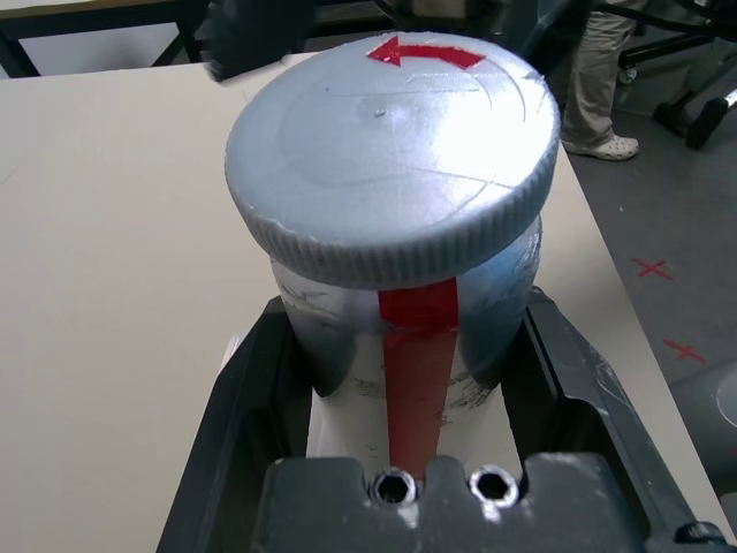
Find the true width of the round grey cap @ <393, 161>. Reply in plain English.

Approximately 5.0cm.

